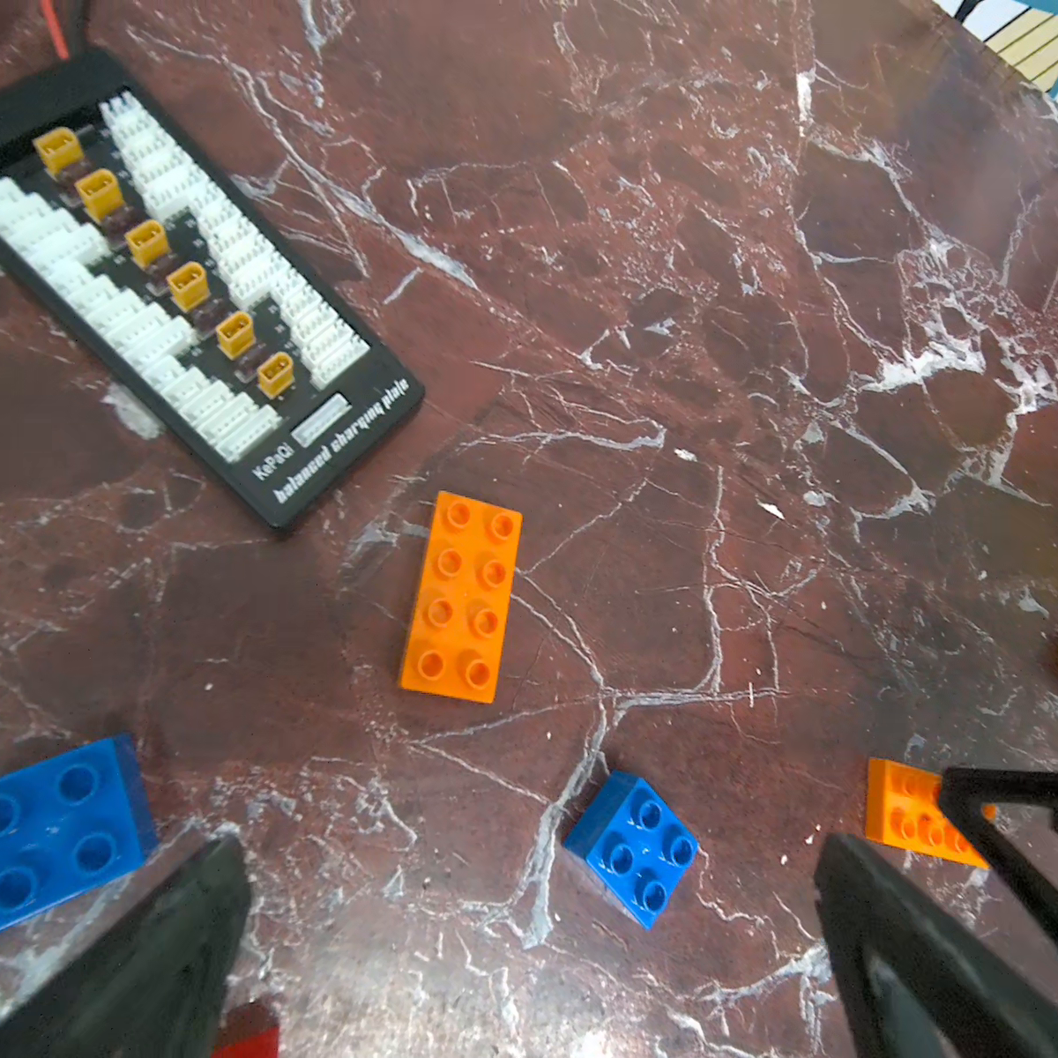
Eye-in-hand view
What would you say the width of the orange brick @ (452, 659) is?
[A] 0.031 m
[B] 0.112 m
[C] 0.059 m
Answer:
A
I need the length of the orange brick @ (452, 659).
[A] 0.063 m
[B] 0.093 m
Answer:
A
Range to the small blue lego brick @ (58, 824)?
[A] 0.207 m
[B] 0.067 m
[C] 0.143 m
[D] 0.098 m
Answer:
C
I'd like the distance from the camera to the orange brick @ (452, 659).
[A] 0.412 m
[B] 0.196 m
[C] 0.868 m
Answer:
B
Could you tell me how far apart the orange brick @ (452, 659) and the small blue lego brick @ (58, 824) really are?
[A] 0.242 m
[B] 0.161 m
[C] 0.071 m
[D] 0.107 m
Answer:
D
